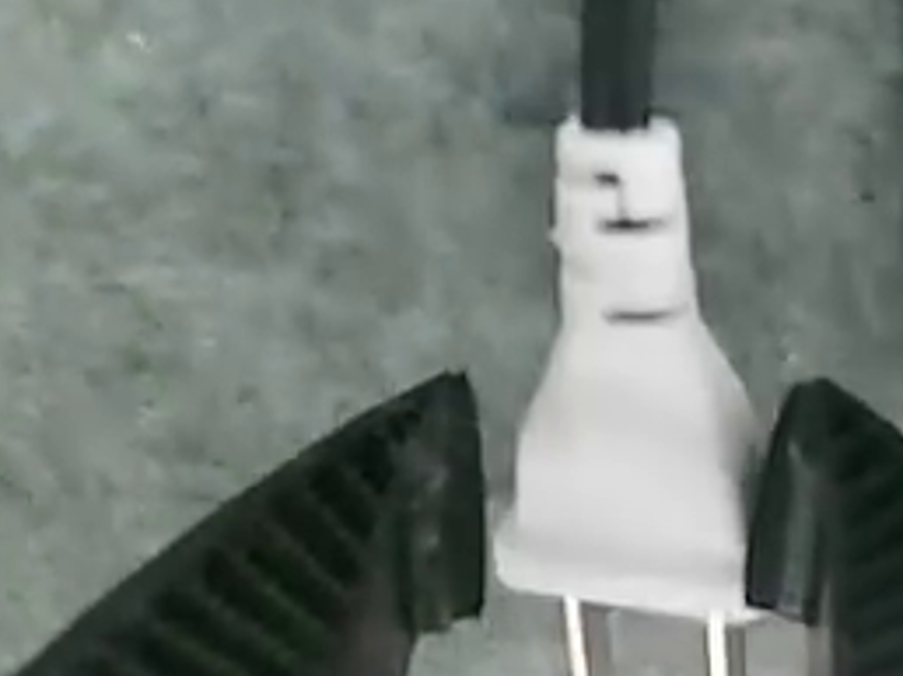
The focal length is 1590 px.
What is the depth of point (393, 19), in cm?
12.5
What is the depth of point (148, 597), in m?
0.101
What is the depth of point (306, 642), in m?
0.101
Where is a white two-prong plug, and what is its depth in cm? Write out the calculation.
Position in the image: (631, 453)
Edges: (524, 420), (758, 429)
Size in the image = √((758 − 524)² + (429 − 420)²) = 234 px
Actual size ≈ 1.9 cm
Depth = focal length × actual size / size in the image = 1590 × 1.9 / 234 = 12.9 cm
